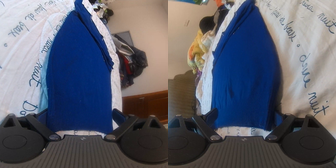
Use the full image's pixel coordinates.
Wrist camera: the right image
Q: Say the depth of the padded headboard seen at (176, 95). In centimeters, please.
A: Roughly 131 cm from the viewpoint.
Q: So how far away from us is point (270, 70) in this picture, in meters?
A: Roughly 0.17 m.
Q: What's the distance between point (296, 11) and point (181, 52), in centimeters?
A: That's roughly 267 cm.
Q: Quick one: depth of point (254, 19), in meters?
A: The depth is 0.25 m.
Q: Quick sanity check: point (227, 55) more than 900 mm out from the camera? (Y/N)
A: N.
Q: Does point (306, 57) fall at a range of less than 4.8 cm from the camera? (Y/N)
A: N.
